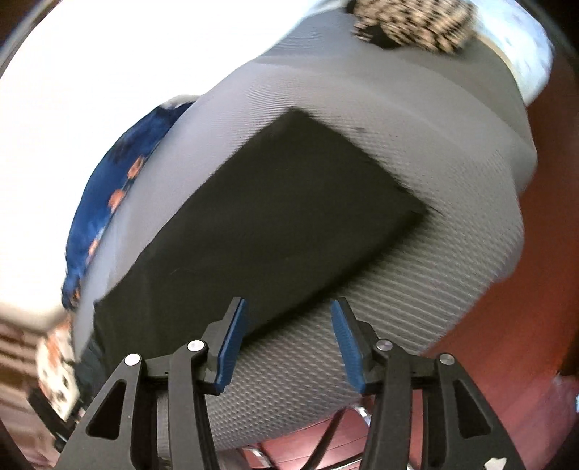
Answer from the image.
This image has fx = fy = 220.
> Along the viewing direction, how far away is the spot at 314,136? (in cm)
approximately 19.5 cm
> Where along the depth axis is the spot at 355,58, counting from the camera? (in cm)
approximately 23.7 cm
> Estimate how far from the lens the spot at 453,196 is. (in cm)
approximately 12.2 cm
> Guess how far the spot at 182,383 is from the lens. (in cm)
approximately 5.5 cm
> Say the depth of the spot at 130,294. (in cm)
approximately 27.3 cm
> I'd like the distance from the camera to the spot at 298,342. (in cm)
approximately 14.2 cm
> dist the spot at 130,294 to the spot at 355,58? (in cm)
approximately 49.8 cm
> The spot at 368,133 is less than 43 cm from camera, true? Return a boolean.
true
